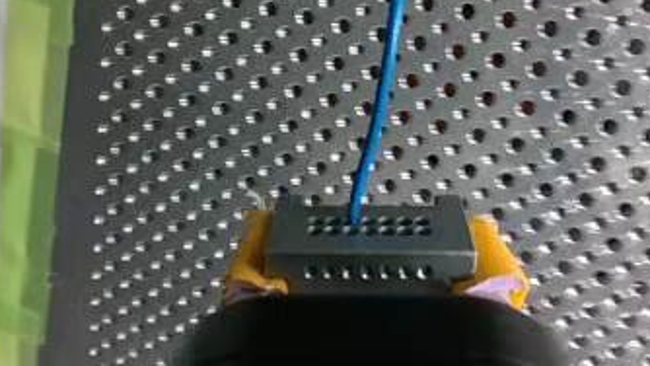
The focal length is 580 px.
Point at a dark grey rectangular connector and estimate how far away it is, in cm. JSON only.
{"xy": [396, 254], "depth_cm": 11.2}
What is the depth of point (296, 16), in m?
0.31
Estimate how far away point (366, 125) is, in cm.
31.5
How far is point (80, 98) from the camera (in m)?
0.34
